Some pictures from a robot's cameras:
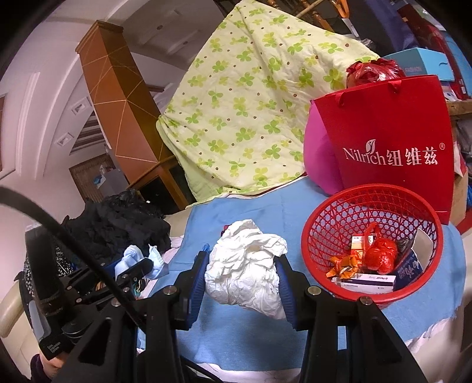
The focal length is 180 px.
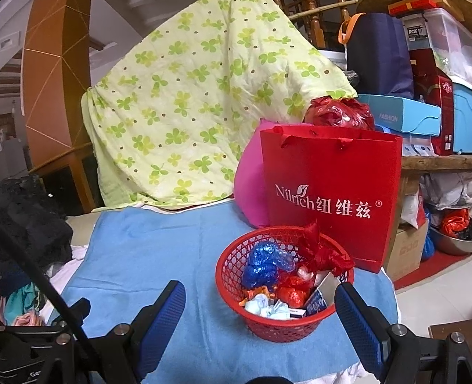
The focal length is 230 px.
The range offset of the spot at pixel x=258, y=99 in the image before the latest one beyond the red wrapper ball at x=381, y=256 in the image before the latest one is 0.81 m.
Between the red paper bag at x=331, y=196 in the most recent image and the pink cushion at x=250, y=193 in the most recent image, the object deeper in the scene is the pink cushion.
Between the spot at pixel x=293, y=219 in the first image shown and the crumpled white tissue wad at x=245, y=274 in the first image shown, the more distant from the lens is the spot at pixel x=293, y=219 in the first image shown.
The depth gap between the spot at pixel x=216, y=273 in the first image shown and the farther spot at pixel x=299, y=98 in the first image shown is 0.66 m.
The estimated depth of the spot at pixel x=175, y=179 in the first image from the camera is 1.27 m.
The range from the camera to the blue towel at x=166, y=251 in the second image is 0.71 m.
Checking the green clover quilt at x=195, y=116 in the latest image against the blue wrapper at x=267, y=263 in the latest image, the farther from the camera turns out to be the green clover quilt.
